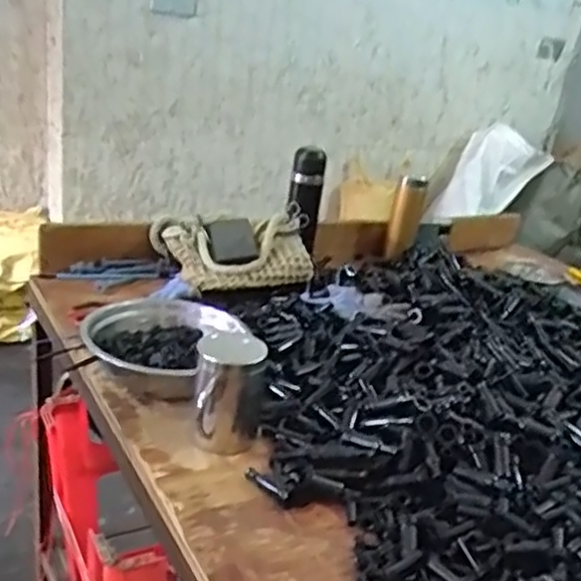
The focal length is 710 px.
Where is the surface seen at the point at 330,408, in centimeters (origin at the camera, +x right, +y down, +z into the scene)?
(4.9, 14.5, 86.1)

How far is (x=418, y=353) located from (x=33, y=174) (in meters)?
2.161

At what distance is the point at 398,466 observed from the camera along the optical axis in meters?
0.752

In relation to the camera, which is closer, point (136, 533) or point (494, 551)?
point (494, 551)

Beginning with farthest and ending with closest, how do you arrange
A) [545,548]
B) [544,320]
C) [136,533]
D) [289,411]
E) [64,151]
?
[64,151]
[136,533]
[544,320]
[289,411]
[545,548]

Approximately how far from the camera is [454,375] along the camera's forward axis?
88.7 cm

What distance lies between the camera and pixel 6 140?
265.4cm

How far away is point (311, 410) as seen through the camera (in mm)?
858

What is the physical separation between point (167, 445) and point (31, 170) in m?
2.194

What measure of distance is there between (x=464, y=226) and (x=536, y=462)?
0.937 meters

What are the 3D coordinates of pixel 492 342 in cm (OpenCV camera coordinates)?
(27.4, 7.1, 96.5)

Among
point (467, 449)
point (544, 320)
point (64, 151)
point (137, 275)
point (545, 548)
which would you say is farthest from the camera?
point (64, 151)

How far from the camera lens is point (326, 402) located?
0.872 metres

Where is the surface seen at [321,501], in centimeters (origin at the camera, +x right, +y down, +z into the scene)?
(3.3, 21.9, 72.1)

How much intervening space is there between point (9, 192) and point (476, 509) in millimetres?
2303

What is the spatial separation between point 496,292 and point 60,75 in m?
1.937

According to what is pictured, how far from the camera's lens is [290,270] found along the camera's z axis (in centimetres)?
117.6

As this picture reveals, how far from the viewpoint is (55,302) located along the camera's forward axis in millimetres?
1141

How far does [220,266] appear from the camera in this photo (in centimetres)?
117.6

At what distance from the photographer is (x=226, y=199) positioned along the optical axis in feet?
8.881

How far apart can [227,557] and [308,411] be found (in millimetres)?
256

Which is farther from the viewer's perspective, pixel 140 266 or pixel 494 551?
pixel 140 266

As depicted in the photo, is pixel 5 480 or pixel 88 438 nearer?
pixel 88 438
